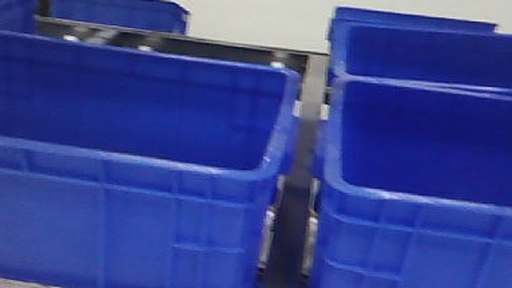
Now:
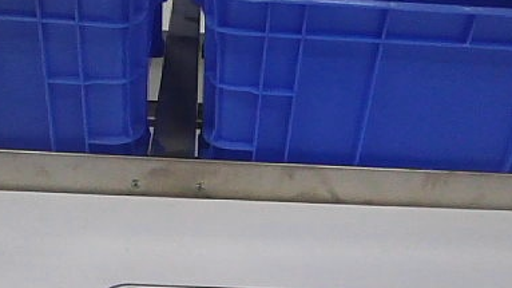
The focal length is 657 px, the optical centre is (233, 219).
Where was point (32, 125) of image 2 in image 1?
[151, 277]
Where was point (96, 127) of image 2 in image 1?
[209, 286]
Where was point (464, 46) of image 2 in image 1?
out of view
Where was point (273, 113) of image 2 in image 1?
out of view
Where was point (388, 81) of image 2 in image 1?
[496, 276]
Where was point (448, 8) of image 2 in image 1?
out of view
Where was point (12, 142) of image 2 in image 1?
out of view
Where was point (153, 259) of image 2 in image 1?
out of view
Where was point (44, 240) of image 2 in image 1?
out of view
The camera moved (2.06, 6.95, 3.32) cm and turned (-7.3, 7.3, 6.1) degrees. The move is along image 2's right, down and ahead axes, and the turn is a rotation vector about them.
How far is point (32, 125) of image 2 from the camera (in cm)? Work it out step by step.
Match in image 1: (151, 277)
Lens distortion: small
Without the rotation = (151, 277) rotated by (7.3, -7.3, -6.1) degrees = (67, 207)
Disparity in y = 207 − 125 = 82 px
Pixels from centre = 207 − 219 = -12 px
Depth = (focal length × move down − pixels from centre × move ahead) ÷ disparity = (657 × 6.95 − (-12) × 3.32) ÷ 82 = (4566.15 − (-39.84)) ÷ 82 = 4605.99 ÷ 82 = 56.2 cm
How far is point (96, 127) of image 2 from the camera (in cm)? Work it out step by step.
Match in image 1: (209, 286)
Lens distortion: small
Without the rotation = (209, 286) rotated by (7.3, -7.3, -6.1) degrees = (128, 209)
Disparity in y = 209 − 127 = 82 px
Pixels from centre = 209 − 219 = -10 px
Depth = (focal length × move down − pixels from centre × move ahead) ÷ disparity = (657 × 6.95 − (-10) × 3.32) ÷ 82 = (4566.15 − (-33.2)) ÷ 82 = 4599.35 ÷ 82 = 56.1 cm
